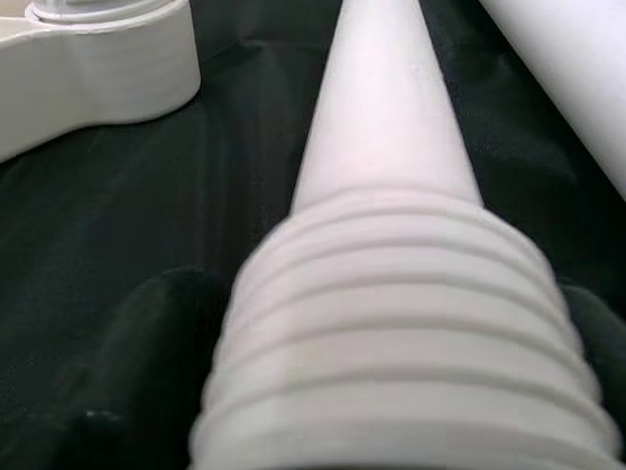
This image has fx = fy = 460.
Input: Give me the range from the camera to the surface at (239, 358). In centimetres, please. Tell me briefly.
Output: The surface at (239, 358) sits 6 cm from the camera.
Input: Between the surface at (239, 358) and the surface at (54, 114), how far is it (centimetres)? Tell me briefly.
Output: The surface at (239, 358) lies at a distance from the surface at (54, 114) of about 14 cm.
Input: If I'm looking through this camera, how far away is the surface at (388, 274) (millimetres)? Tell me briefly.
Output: The surface at (388, 274) is at a depth of 61 mm.
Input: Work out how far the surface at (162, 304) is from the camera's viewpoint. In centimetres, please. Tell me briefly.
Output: Along the camera's viewing axis, the surface at (162, 304) is 7 cm out.
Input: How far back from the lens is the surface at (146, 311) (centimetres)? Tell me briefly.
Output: In camera coordinates, the surface at (146, 311) has a depth of 7 cm.
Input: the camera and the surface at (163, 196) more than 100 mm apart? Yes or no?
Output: Yes.
